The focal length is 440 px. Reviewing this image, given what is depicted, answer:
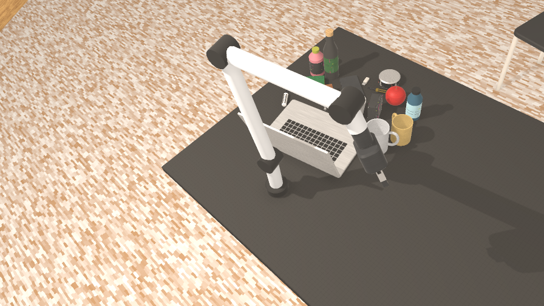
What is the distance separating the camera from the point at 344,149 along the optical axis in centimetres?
162.5

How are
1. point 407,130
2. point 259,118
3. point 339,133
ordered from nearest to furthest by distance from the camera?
point 259,118, point 407,130, point 339,133

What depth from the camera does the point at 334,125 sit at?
1701 mm

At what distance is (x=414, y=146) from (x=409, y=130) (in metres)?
0.080

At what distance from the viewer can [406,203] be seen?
1.470 m

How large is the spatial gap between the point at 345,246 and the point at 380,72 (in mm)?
806

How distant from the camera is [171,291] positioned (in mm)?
2377

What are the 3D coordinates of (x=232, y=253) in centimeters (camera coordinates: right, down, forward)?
(-21.7, 55.7, 245.9)

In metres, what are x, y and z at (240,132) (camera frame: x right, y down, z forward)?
(-0.125, -0.081, 1.767)

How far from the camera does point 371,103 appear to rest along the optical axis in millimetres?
1654

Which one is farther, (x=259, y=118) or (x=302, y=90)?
(x=259, y=118)

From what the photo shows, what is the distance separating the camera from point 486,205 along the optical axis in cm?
142.3

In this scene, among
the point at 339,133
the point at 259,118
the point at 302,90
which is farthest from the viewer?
the point at 339,133

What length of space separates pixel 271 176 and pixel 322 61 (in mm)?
616

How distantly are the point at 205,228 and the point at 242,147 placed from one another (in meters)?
1.015

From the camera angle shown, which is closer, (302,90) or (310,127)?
(302,90)

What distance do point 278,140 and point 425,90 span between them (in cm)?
65.2

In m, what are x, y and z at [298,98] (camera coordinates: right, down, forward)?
(0.109, -0.225, 1.833)

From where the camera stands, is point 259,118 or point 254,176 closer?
point 259,118

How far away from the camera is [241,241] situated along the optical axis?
147.5 cm

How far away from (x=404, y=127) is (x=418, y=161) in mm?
144

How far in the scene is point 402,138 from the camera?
1580mm

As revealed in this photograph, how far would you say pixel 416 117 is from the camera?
1658 mm
